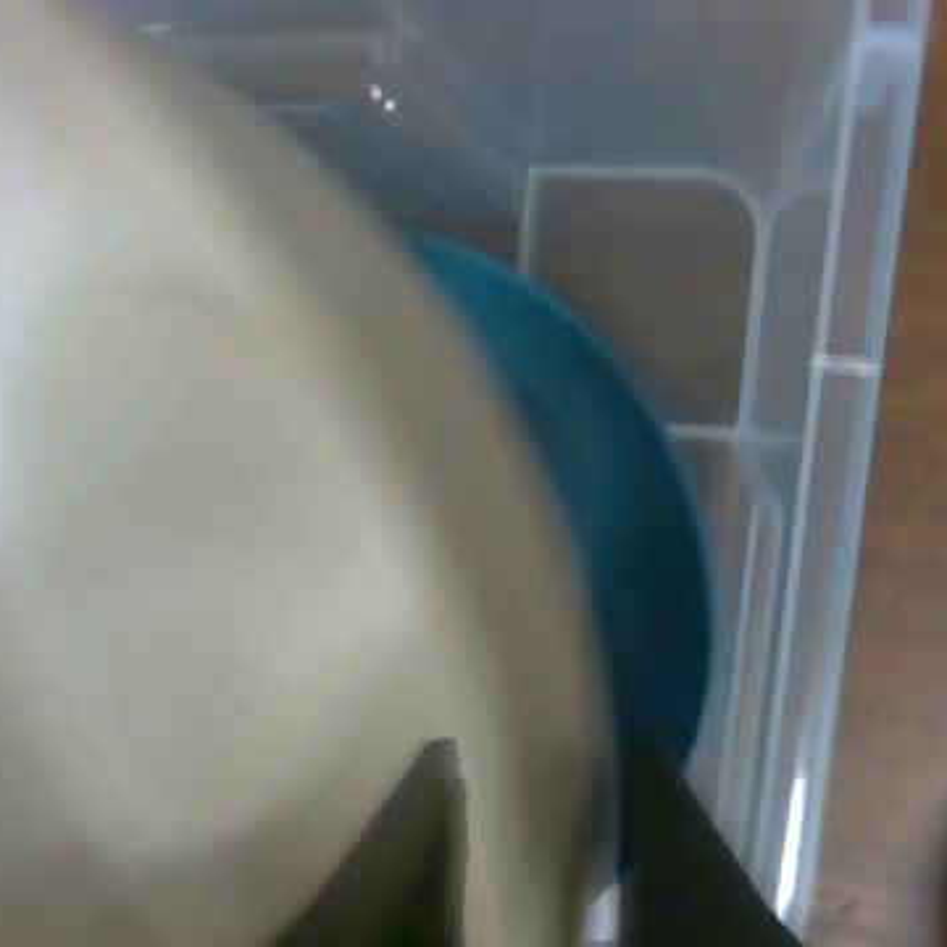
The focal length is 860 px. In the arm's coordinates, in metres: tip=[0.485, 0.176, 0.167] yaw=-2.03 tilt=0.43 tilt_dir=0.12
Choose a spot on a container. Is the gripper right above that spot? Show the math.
Container: at (643, 143)
Spot straight below the gripper: (661, 547)
Gap right in the picture ~ -0.007 m
Gap up in the picture ~ 0.118 m
Picture right, in the arm's axes = (cos(yaw), sin(yaw)) = (cos(-2.03), sin(-2.03)) = (-0.443, -0.896)
Picture up, in the arm's axes = (-sin(yaw), cos(yaw)) = (0.896, -0.443)
Move = gap right * picture right + gap up * picture up = -0.007 * (-0.443, -0.896) + 0.118 * (0.896, -0.443) = (0.109, -0.046) m
New position = tip + move = (0.485, 0.176) + (0.109, -0.046) = (0.594, 0.130) m
Distance to move = sqrt(0.109**2 + (-0.046)**2) = 0.118 m
Lined up (within 0.02 m)? 0.118 >= 0.02, so no
